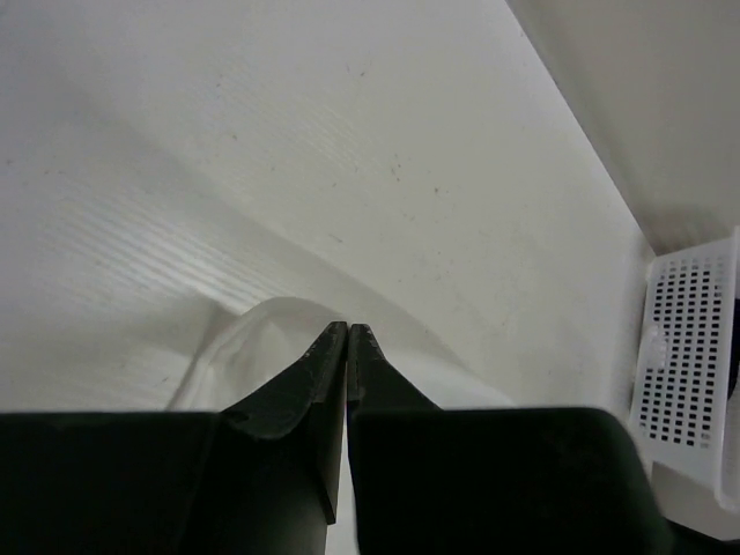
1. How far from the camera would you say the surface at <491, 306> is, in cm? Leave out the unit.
36.6
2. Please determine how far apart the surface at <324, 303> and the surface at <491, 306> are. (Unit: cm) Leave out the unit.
17.2
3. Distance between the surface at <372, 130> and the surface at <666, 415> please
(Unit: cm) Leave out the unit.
52.8
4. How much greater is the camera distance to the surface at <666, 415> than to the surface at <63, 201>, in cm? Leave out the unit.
38.4
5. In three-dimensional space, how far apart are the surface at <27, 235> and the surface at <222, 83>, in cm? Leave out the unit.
10.6
